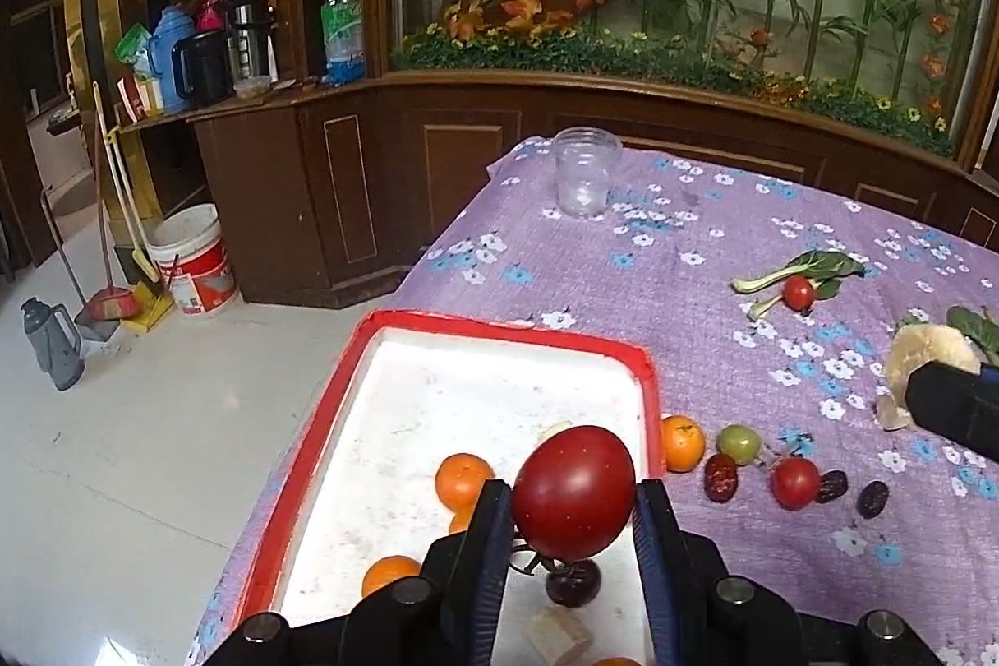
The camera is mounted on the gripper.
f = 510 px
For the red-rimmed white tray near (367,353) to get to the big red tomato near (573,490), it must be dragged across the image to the right.
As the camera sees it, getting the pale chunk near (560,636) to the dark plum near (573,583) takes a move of 0 inches right, 1 inch up and 1 inch forward.
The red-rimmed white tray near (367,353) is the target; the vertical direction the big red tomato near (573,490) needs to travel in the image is up.
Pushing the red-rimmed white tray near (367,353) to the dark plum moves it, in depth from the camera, closer
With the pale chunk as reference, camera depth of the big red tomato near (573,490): closer.
